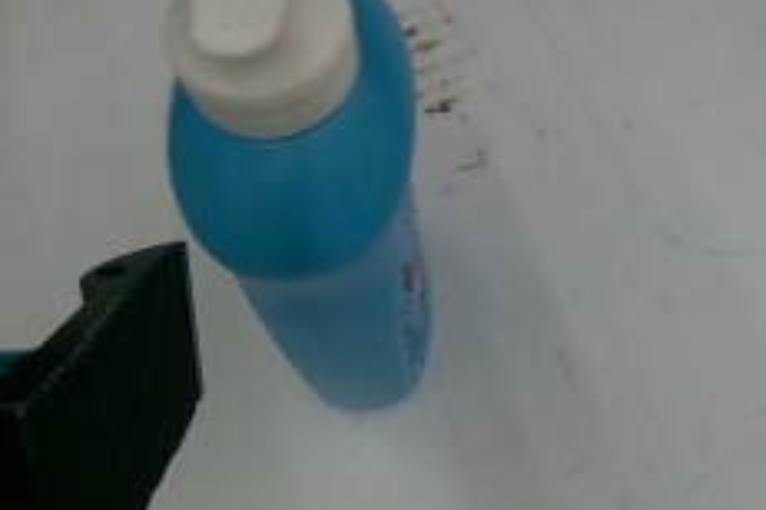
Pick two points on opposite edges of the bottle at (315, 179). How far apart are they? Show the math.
True size ≈ 4.6 cm
Edges: (173, 190), (407, 173)
Size in the image = √((407 − 173)² + (190 − 173)²) = 235 px
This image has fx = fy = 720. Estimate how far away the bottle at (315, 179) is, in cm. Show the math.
Depth = focal length × true size / size in the image = 720 × 4.6 / 235 = 14.1 cm
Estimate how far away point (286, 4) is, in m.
0.113
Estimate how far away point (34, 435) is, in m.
0.063
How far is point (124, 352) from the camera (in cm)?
8.1
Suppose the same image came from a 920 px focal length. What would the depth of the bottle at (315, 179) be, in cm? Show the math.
Depth = focal length × true size / size in the image = 920 × 4.6 / 235 = 18.0 cm
